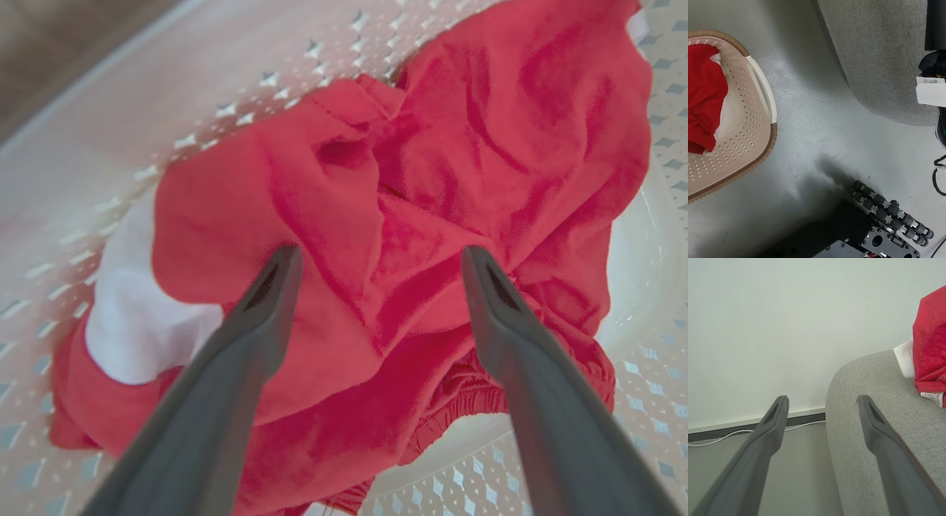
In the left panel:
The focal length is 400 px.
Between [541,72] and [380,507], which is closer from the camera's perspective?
[541,72]

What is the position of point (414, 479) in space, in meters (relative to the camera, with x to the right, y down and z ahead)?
(0.036, 0.113, 0.206)

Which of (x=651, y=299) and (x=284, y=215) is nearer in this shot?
(x=284, y=215)

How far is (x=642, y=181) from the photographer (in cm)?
15.4

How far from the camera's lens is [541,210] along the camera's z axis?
0.496 ft

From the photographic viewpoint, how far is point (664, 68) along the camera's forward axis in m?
0.141

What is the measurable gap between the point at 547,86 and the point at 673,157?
0.253ft

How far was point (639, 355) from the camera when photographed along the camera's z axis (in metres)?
0.180

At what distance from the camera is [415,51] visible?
12.7cm

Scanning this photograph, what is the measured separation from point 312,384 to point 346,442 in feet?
0.090

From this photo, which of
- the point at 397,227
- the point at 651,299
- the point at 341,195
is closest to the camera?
the point at 341,195

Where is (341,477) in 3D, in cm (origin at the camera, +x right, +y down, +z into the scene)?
(-0.1, 7.5, 13.9)

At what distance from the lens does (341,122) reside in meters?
0.118

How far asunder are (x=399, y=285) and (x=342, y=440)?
0.058 m

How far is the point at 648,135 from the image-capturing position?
14.2 centimetres

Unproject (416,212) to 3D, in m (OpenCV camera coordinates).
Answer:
(0.024, -0.015, 0.131)

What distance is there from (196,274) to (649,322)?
199 mm

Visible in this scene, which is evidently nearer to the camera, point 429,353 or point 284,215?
point 284,215

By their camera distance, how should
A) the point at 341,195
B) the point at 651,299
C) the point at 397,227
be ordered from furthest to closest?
1. the point at 651,299
2. the point at 397,227
3. the point at 341,195

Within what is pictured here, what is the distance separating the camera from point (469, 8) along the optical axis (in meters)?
0.119

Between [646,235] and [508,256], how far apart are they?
7.6 cm

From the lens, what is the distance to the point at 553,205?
0.152 metres

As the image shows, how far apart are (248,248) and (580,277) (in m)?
0.139
